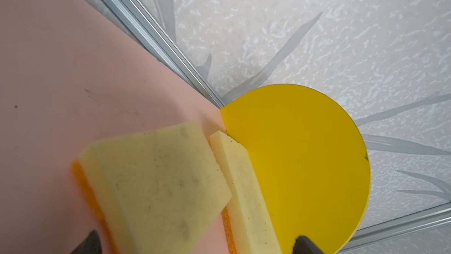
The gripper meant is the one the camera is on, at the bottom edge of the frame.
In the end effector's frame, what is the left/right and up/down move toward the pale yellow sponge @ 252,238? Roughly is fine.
Right: 5 cm, then down: 9 cm.
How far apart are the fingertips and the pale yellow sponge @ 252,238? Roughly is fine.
About 12 cm.
